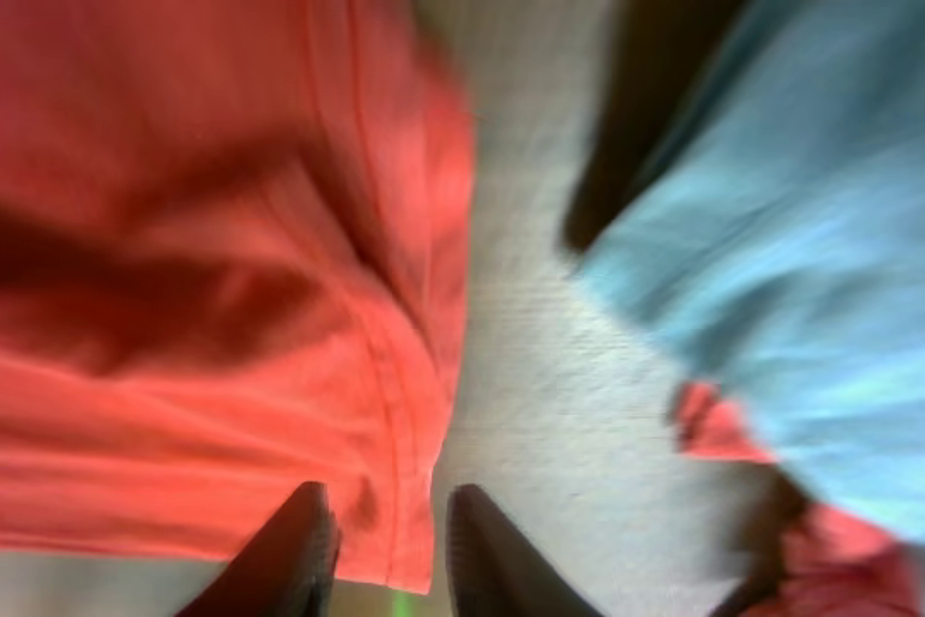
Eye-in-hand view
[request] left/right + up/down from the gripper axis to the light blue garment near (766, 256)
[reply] 2.2in to the right, then 1.7in up
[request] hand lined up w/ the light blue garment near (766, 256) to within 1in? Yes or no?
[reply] no
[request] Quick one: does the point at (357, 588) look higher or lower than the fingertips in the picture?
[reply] lower
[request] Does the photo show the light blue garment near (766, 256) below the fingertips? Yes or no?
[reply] no
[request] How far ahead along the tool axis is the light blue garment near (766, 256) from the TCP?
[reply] 0.3in
